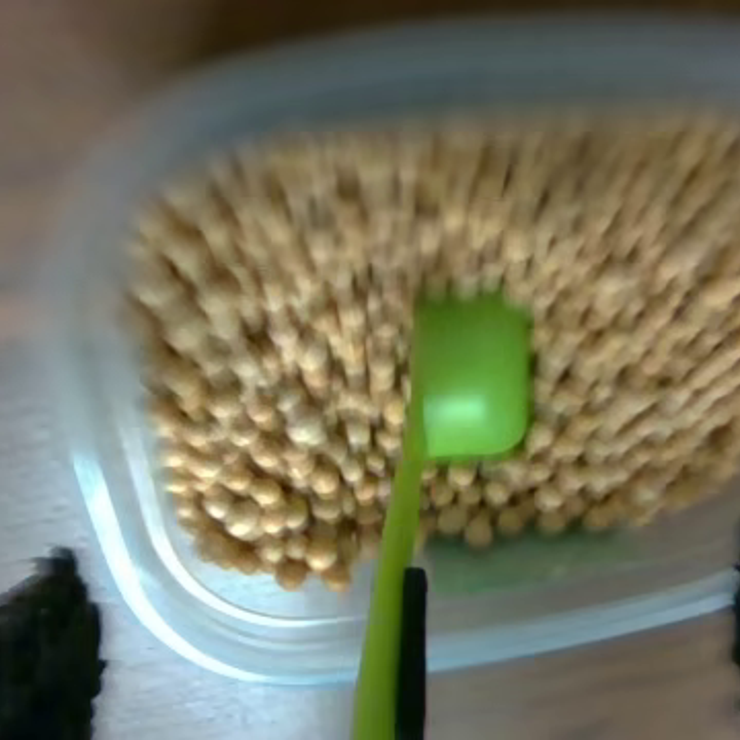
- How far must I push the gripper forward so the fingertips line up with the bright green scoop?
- 5.2cm
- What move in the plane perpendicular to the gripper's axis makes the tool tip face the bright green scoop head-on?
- Right 1.5cm, up 0.4cm
